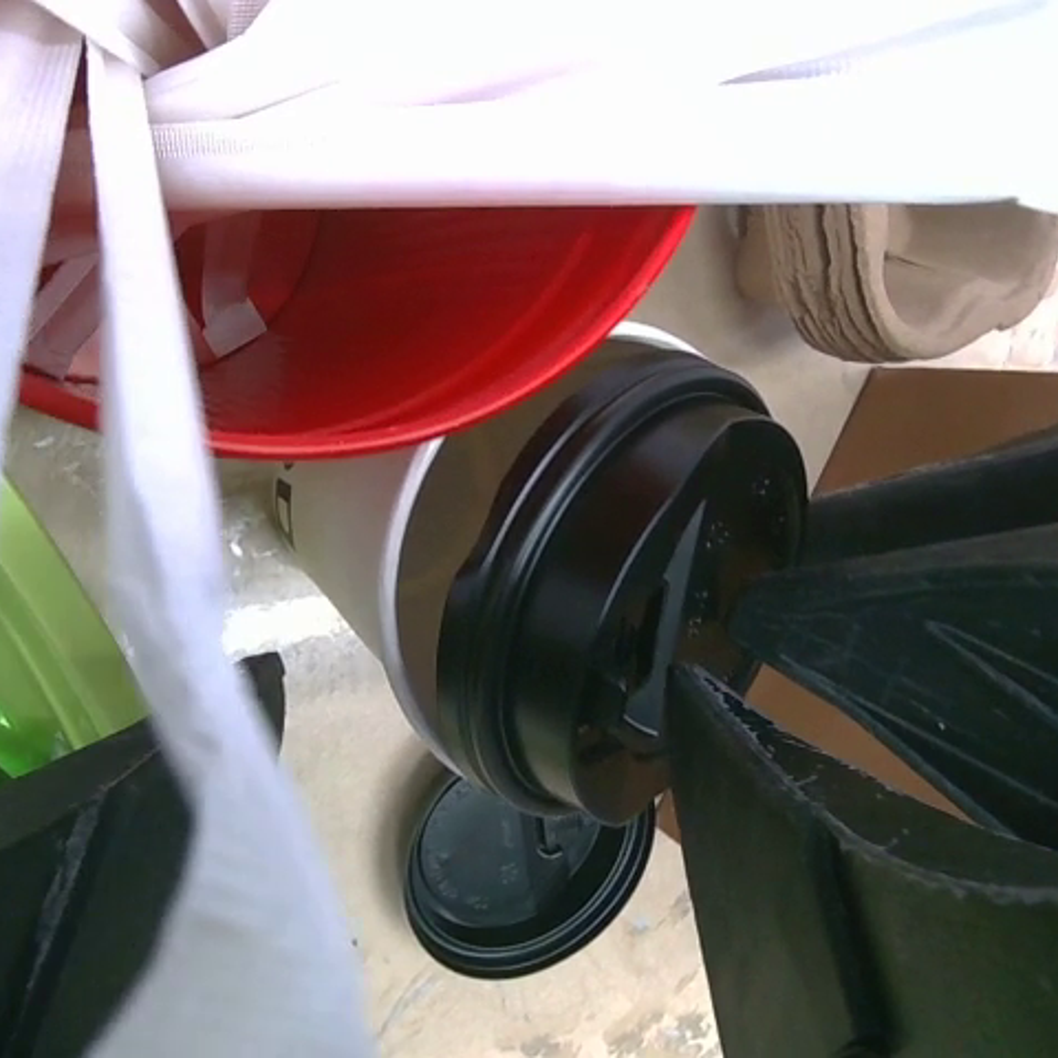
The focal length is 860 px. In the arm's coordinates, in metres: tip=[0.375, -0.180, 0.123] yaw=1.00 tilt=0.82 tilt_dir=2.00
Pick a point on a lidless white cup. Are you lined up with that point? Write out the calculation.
Lidless white cup: pixel (384, 527)
Going straight down, the gripper lands at: (471, 677)
Offset right in the image ≈ -0.011 m
Offset up in the image ≈ 0.026 m
Image right, in the arm's axes = (cos(yaw), sin(yaw)) = (cos(1.00), sin(1.00)) = (0.540, 0.841)
Image up, in the arm's axes = (-sin(yaw), cos(yaw)) = (-0.841, 0.540)
Move = offset right × image right + offset up × image up = -0.011 × (0.540, 0.841) + 0.026 × (-0.841, 0.540) = (-0.028, 0.005) m
Target = tip + move = (0.375, -0.180) + (-0.028, 0.005) = (0.347, -0.175) m
Distance to move = √((-0.028)² + 0.005²) = 0.028 m
Lined up (within 0.02 m)? 0.028 ≥ 0.02, so no
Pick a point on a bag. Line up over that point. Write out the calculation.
Bag: pixel (585, 104)
Going straight down, the gripper lands at: (471, 677)
Offset right in the image ≈ -0.006 m, ignoring height (the point only appears right of the landing spot because of the viewpoint)
Offset up in the image ≈ 0.082 m
Image right, in the arm's axes = (cos(yaw), sin(yaw)) = (cos(1.00), sin(1.00)) = (0.540, 0.841)
Image up, in the arm's axes = (-sin(yaw), cos(yaw)) = (-0.841, 0.540)
Move = offset right × image right + offset up × image up = -0.006 × (0.540, 0.841) + 0.082 × (-0.841, 0.540) = (-0.072, 0.039) m
Target = tip + move = (0.375, -0.180) + (-0.072, 0.039) = (0.303, -0.141) m
Distance to move = √((-0.072)² + 0.039²) = 0.082 m
Already lined up (within 0.02 m)? 0.082 ≥ 0.02, so no
